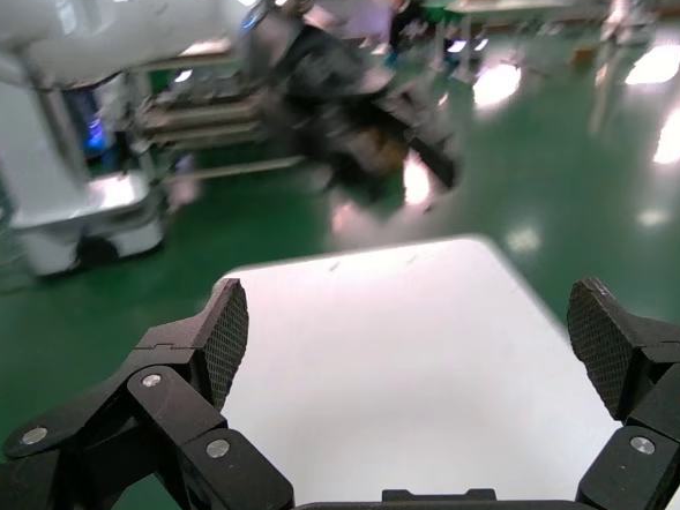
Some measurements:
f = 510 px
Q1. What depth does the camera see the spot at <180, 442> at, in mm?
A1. That's 84 mm.

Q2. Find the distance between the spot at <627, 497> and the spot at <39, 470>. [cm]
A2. It's about 8.8 cm.

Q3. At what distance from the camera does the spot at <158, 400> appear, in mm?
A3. Roughly 94 mm.

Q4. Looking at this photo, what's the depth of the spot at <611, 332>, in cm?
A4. Estimated at 11.5 cm.

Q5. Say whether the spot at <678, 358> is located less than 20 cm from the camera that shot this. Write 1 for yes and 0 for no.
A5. 1

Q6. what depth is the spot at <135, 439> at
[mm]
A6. The depth is 98 mm.

